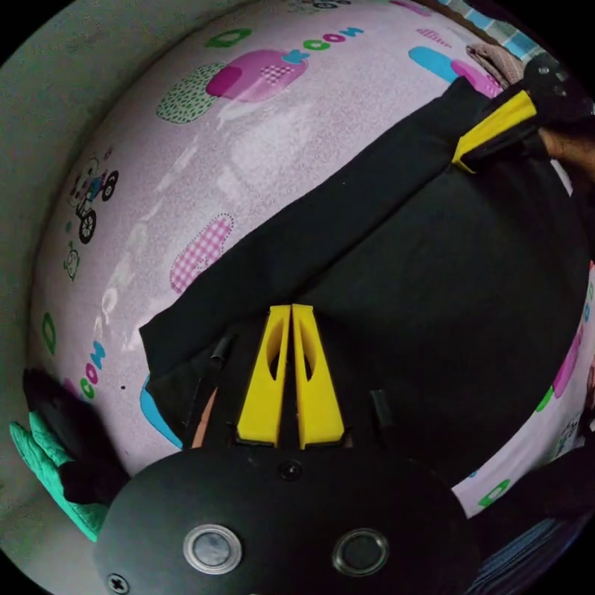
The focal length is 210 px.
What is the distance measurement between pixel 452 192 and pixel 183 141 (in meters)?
0.319

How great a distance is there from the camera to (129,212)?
8.81 inches

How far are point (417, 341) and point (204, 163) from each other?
0.293 meters

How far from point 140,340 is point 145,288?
2.88 inches

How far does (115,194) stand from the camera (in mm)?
225

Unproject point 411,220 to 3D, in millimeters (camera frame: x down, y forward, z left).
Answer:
(-64, 152, -93)

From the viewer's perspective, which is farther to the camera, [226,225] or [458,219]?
[226,225]

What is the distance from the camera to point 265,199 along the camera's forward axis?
21.1 centimetres

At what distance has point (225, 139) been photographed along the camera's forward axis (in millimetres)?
210

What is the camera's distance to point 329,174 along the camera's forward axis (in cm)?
20.4

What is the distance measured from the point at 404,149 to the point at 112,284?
39.0 cm

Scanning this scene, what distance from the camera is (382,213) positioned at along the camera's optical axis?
15.3 centimetres

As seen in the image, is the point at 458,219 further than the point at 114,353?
No

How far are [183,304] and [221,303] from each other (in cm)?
4.2

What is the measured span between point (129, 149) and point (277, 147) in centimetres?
25.5

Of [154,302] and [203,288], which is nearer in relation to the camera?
[203,288]

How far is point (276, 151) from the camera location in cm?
20.7

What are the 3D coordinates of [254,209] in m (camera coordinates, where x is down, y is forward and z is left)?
(-0.095, 0.212, 0.045)

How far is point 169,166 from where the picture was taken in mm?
216

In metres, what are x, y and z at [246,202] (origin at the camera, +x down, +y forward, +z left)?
(-0.104, 0.213, 0.054)

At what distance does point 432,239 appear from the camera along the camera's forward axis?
15.0cm
